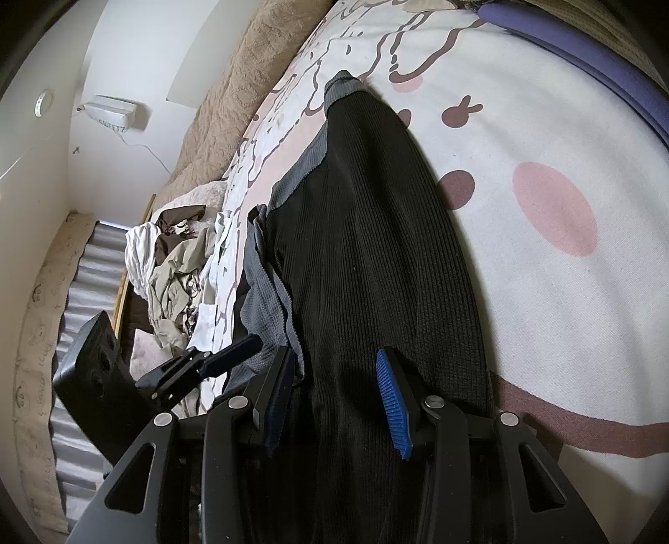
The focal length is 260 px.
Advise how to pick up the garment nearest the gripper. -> Pinch a fold gently and lift slowly.
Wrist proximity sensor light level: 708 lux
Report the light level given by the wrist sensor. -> 708 lux
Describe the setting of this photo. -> It is an indoor room with white walls and clothes laid out on a bed-like surface covered in printed fabric.
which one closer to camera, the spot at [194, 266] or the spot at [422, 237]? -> The spot at [422, 237]
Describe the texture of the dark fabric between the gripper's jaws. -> It has fine ribbed lines running along its length.
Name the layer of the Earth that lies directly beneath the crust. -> The mantle
